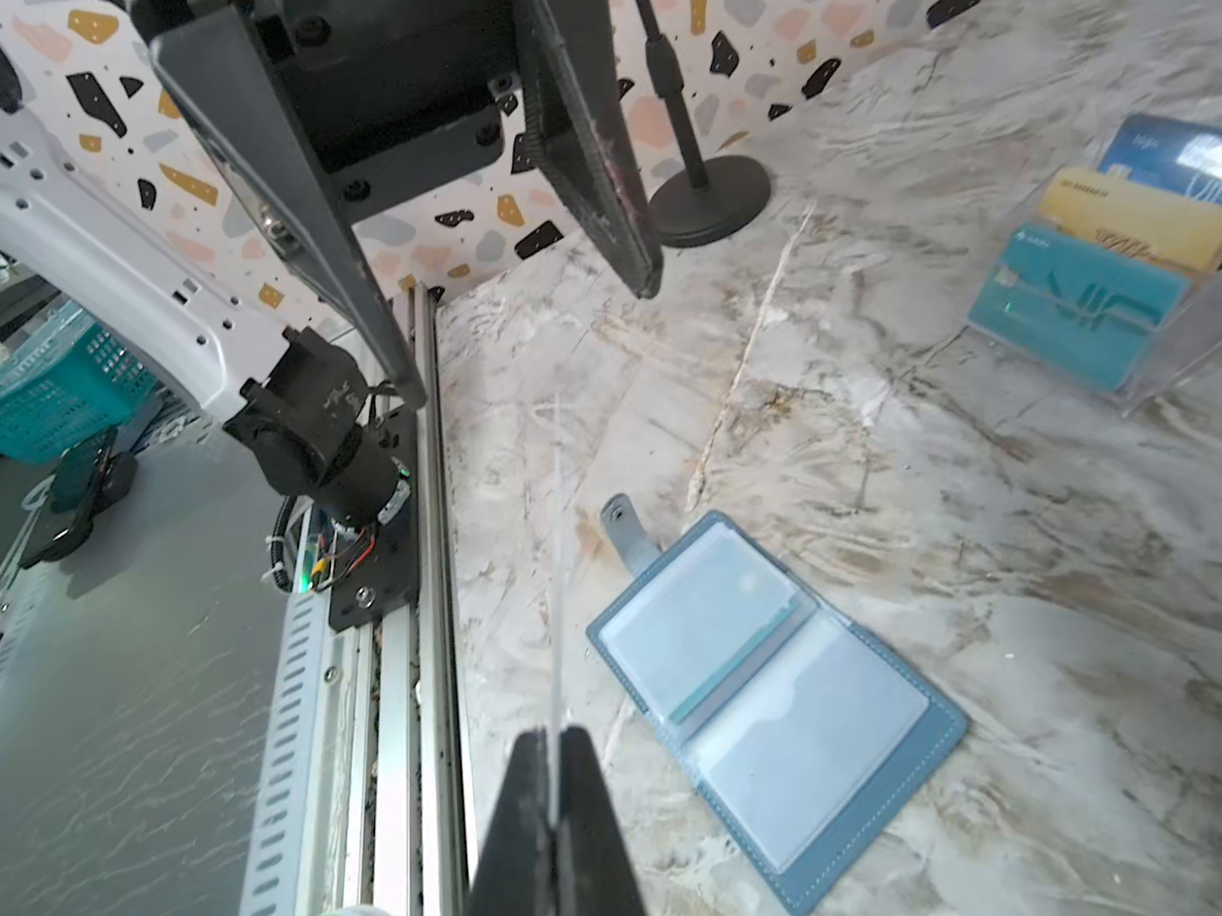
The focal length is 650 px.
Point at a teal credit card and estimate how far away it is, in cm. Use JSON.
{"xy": [1074, 302], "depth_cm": 34.2}
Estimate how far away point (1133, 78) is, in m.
0.477
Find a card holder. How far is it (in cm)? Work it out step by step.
Location: (802, 727)
Edges: (691, 778), (839, 613)
Size in the image = sqrt((839 - 691)^2 + (778 - 613)^2) = 222 px
Actual size ≈ 10.0 cm
Depth = focal length * actual size / size in the image = 650 * 10.0 / 222 = 29.3 cm
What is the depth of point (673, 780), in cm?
31.0
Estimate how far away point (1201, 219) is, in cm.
31.4
